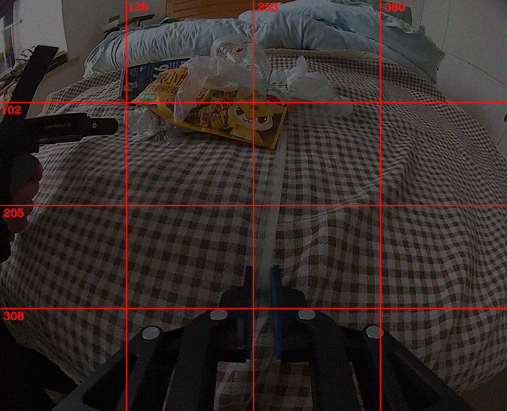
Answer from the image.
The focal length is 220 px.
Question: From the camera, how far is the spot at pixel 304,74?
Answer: 31.2 centimeters

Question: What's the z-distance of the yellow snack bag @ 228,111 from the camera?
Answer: 23.1 centimeters

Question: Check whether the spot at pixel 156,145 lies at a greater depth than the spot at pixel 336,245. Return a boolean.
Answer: true

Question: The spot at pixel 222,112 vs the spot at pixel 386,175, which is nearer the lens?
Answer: the spot at pixel 386,175

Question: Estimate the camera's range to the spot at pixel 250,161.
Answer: 21.4 centimeters

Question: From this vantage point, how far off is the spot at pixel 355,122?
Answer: 28.9 centimeters

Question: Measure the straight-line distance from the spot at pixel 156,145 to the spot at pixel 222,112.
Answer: 8.9 centimeters

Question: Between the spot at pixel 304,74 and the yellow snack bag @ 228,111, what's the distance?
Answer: 17.7 centimeters

